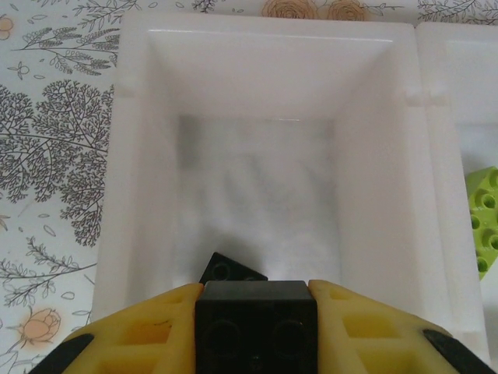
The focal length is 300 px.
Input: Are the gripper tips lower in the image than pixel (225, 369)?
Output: No
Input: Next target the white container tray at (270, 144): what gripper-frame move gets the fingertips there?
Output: Right: 0.010 m, up: 0.013 m, forward: 0.114 m
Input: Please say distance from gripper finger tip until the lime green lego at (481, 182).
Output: About 0.159 m
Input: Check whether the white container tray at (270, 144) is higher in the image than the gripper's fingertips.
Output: Yes
